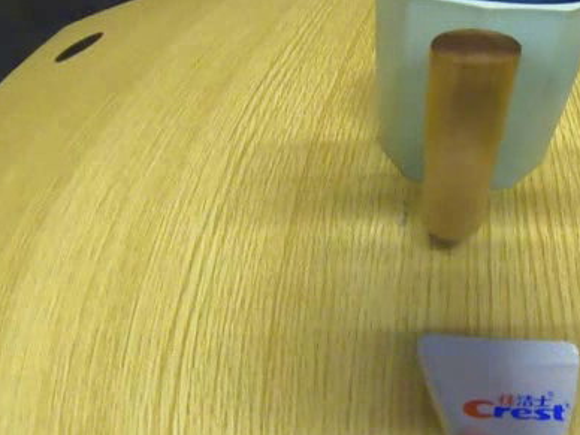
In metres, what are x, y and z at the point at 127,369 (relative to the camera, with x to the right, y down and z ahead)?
(-0.069, 0.060, 0.178)

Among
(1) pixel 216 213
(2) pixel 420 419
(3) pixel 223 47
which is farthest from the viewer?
(3) pixel 223 47

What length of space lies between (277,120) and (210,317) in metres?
0.118

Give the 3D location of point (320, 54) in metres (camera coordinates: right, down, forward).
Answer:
(0.008, -0.113, 0.282)

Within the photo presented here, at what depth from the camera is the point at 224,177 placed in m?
0.227

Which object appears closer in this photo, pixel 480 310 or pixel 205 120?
pixel 480 310

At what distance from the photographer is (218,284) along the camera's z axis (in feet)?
0.619

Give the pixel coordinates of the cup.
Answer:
(486,63)

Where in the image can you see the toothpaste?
(504, 434)

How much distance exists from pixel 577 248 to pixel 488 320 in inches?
2.00

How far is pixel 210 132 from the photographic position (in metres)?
0.254

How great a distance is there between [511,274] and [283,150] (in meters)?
0.125

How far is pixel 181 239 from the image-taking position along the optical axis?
0.688 ft

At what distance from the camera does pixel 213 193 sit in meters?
0.222

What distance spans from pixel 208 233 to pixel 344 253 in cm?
6.2

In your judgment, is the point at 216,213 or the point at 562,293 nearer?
the point at 562,293

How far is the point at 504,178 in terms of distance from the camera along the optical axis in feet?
0.594

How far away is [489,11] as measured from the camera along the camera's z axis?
4.77 inches

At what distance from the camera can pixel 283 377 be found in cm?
15.7
